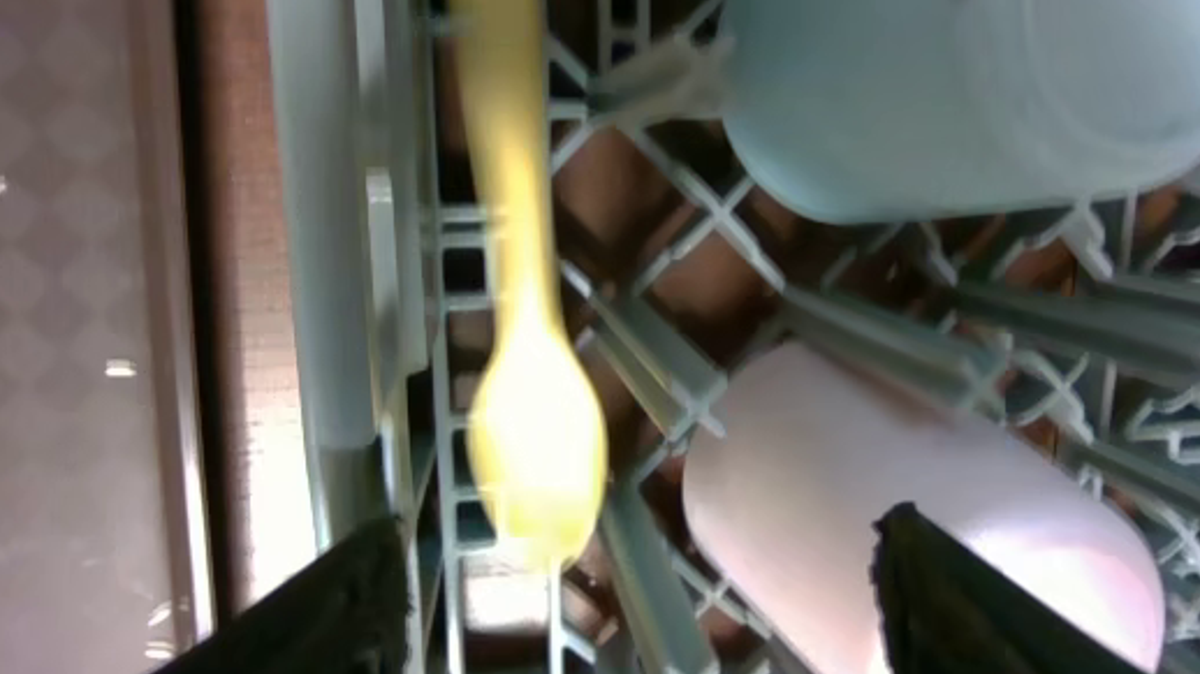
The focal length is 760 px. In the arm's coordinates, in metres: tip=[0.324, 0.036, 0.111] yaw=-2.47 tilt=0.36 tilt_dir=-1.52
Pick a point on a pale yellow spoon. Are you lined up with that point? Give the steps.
Pale yellow spoon: at (538, 466)
Where the gripper would land: (552, 400)
Offset right in the image ≈ -0.004 m
Offset up in the image ≈ -0.016 m
Image right, in the arm's axes = (cos(yaw), sin(yaw)) = (cos(-2.47), sin(-2.47)) = (-0.783, -0.622)
Image up, in the arm's axes = (-sin(yaw), cos(yaw)) = (0.622, -0.783)
Move = offset right × image right + offset up × image up = -0.004 × (-0.783, -0.622) + (-0.016) × (0.622, -0.783) = (-0.007, 0.015) m
New position = tip + move = (0.324, 0.036) + (-0.007, 0.015) = (0.317, 0.051) m
Length of the move = √((-0.007)² + 0.015²) = 0.017 m
Lined up (within 0.02 m)? 0.017 < 0.02, so yes
